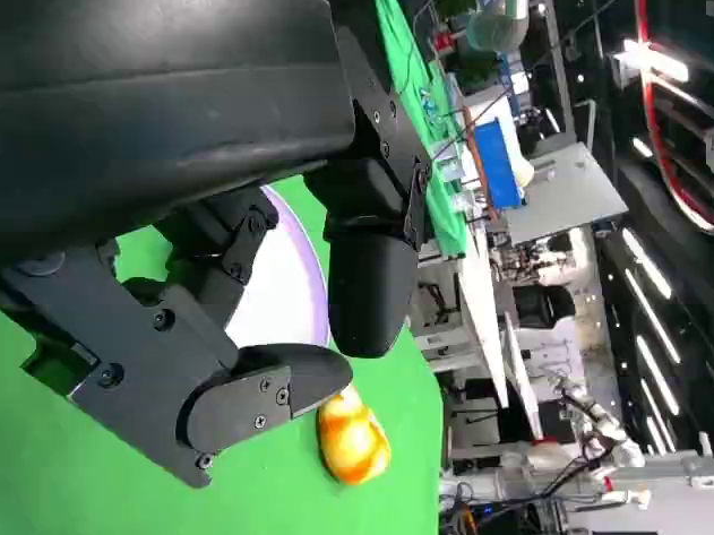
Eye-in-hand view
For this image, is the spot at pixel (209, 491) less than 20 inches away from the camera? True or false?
true
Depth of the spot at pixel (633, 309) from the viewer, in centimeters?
421.7 centimeters
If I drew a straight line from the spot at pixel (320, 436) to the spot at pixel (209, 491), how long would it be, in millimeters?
153 millimeters
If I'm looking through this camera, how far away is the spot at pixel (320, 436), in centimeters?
43.2 centimeters
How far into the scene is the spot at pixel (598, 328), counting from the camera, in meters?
4.250 meters
